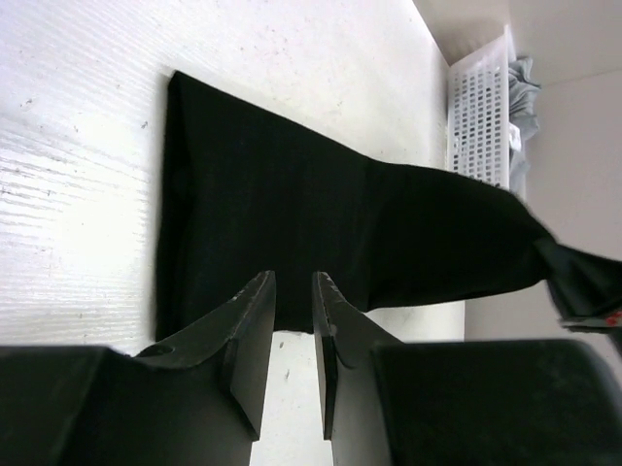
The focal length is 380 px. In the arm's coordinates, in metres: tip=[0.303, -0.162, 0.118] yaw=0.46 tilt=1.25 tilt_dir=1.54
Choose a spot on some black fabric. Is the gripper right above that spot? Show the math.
Black fabric: at (264, 194)
Where the gripper would land: (143, 280)
Gap right in the picture ≈ 0.087 m
Gap up in the picture ≈ 0.063 m
Picture right, in the arm's axes = (cos(yaw), sin(yaw)) = (cos(0.46), sin(0.46)) = (0.896, 0.444)
Picture up, in the arm's axes = (-sin(yaw), cos(yaw)) = (-0.444, 0.896)
Move = gap right * picture right + gap up * picture up = 0.087 * (0.896, 0.444) + 0.063 * (-0.444, 0.896) = (0.050, 0.095) m
Target = tip + move = (0.303, -0.162) + (0.050, 0.095) = (0.353, -0.067) m
Distance to move = sqrt(0.050^2 + 0.095^2) = 0.107 m
Lined up (within 0.02 m)? 0.107 >= 0.02, so no
